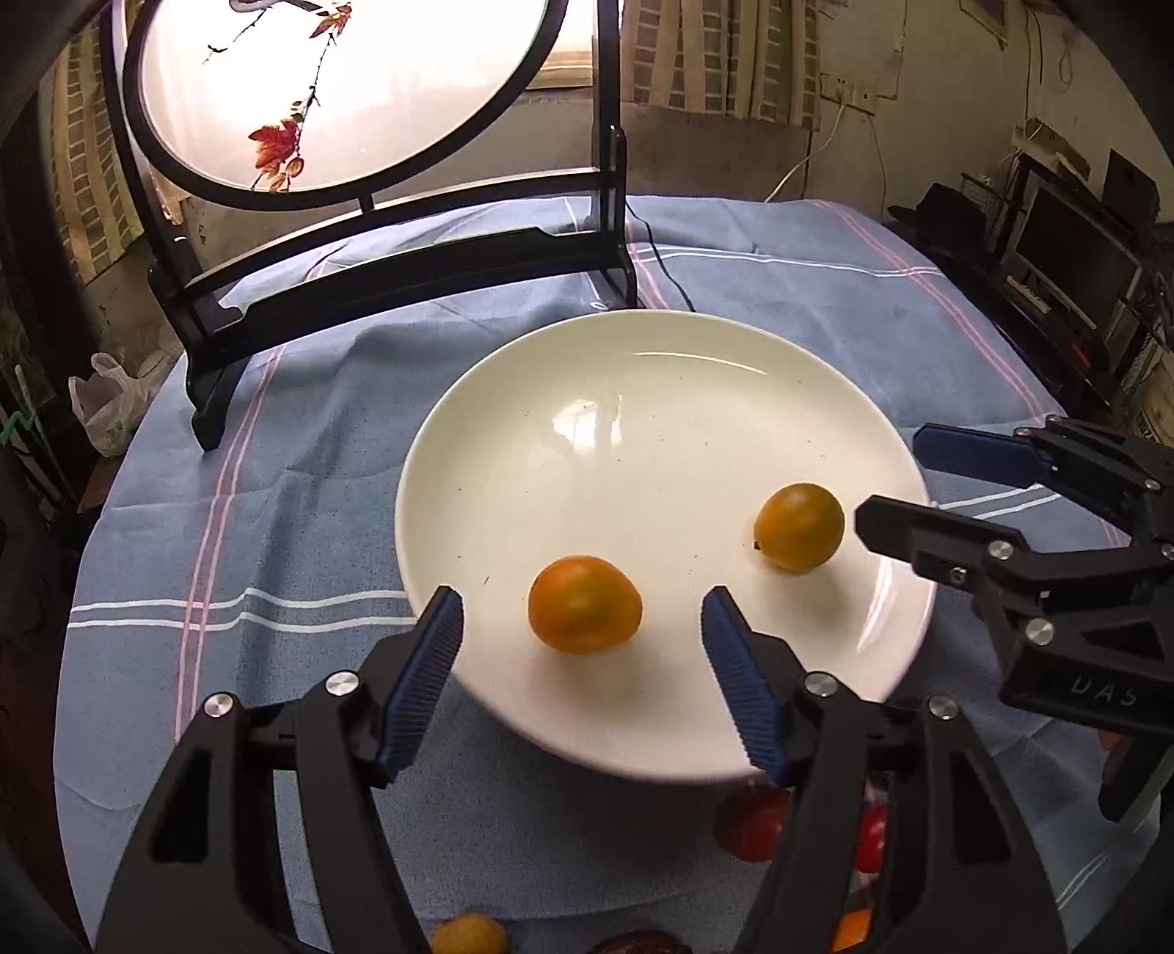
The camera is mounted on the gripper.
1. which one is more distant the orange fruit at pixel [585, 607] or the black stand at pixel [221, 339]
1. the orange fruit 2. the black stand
2
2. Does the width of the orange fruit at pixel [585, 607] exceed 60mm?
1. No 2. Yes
1
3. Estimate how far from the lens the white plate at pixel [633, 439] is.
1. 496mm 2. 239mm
2
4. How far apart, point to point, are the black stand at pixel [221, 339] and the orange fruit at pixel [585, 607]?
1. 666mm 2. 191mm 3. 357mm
3
